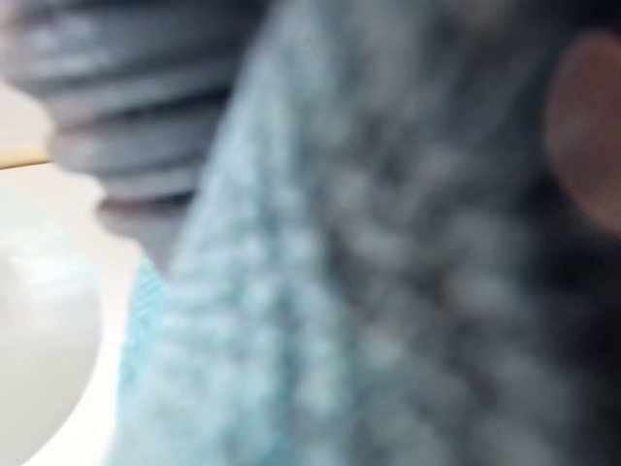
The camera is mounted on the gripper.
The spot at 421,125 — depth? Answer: 0.042 meters
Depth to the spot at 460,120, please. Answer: 0.041 meters
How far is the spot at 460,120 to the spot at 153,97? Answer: 0.046 meters
